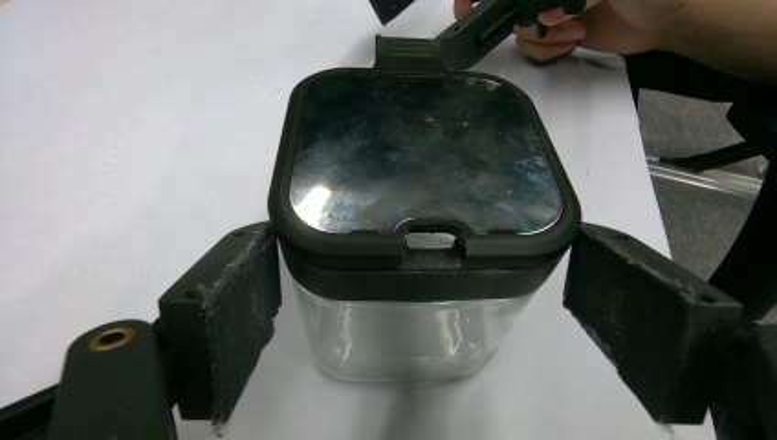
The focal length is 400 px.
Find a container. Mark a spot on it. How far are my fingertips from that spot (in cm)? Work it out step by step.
Where the fingertips would meet: at (422, 246), depth ≈ 11.4 cm
Container: at (424, 209), depth ≈ 7.7 cm
Forward = object depth - fingertip depth = 7.7 - 11.4 = -3.7 cm
Right of the fingertips ≈ -0.3 cm
Down from the fingertips ≈ -0.9 cm
Straight-line distance = √(forward² + right² + down²) = √((-3.7)² + (-0.3)² + (-0.9)²) = 3.8 cm
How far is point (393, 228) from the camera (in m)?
0.074
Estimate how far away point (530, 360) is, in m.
0.160
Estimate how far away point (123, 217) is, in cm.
19.5
